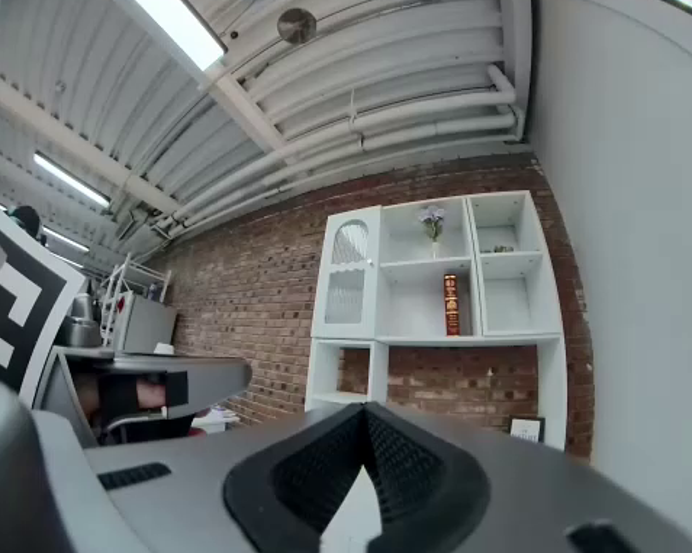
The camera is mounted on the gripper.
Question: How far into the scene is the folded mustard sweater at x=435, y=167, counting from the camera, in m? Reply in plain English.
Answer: I can't tell, because I don't see any folded mustard sweater.

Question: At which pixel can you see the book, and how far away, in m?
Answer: x=449, y=302, 0.83 meters

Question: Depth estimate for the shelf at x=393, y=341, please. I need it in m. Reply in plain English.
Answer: It's about 0.84 meters away.

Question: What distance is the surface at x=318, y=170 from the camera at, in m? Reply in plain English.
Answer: 1.70 meters, roughly.

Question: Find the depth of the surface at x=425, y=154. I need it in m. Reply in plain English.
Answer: 1.44 meters from the camera.

